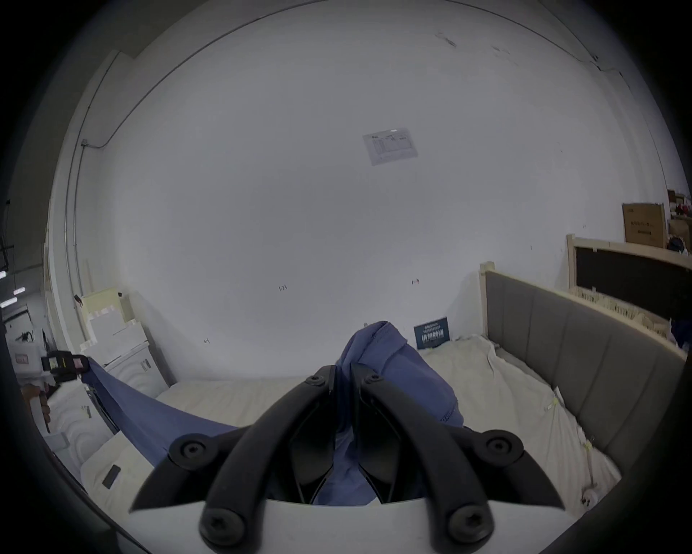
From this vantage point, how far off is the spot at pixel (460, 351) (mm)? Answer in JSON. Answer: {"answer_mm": 773}
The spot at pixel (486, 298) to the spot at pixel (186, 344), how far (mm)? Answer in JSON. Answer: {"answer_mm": 1789}
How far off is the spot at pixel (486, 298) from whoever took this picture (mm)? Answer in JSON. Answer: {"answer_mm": 789}
